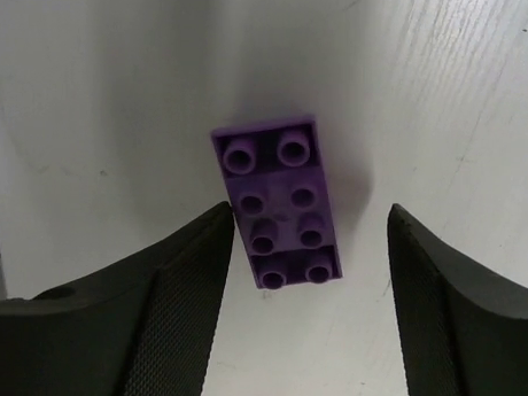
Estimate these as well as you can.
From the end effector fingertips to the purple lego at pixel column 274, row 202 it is 14 mm.
